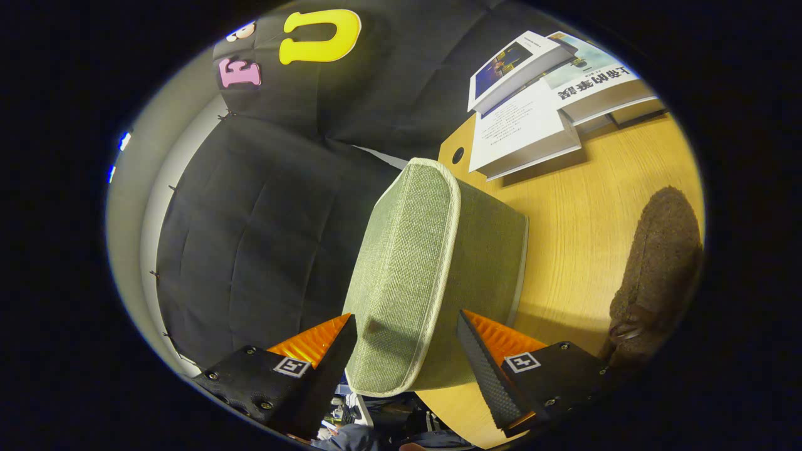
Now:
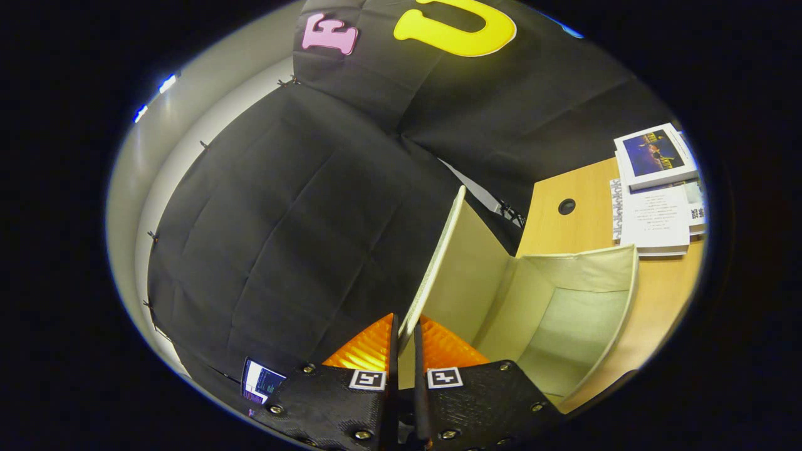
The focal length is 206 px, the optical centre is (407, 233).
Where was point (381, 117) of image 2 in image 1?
[303, 127]
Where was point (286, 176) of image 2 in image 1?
[241, 195]
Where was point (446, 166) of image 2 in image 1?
[370, 153]
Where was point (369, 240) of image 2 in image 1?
[315, 232]
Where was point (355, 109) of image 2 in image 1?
[282, 126]
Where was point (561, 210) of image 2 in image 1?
[454, 160]
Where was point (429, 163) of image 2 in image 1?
[353, 155]
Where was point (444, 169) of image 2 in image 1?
[368, 156]
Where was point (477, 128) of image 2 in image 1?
[373, 113]
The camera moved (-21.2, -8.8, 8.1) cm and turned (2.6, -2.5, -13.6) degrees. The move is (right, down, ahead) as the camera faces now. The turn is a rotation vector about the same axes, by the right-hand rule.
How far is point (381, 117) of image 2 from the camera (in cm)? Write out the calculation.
In image 1: (303, 127)
Lens distortion: too large to triangulate
Depth ≈ 75.3 cm
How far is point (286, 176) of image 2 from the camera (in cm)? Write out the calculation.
In image 1: (241, 195)
Lens distortion: too large to triangulate
Depth ≈ 69.4 cm
